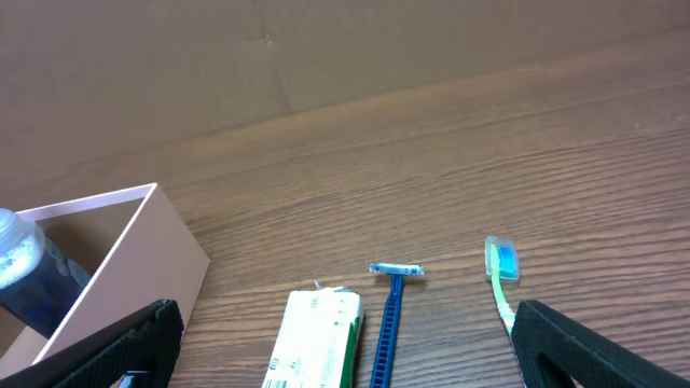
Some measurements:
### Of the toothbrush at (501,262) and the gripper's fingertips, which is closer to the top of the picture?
the toothbrush at (501,262)

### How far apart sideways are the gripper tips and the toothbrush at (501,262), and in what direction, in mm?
right: 123

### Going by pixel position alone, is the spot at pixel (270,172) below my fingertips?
no

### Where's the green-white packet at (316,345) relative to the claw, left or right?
left

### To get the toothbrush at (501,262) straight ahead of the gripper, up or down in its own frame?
down

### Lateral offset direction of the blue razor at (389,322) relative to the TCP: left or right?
right

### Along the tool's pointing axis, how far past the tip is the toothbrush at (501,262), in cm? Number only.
15.2

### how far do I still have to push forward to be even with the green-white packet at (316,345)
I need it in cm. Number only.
9.7

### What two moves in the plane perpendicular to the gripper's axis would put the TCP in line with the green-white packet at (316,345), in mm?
left: 18 / down: 118

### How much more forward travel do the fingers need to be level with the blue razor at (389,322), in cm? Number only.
12.0

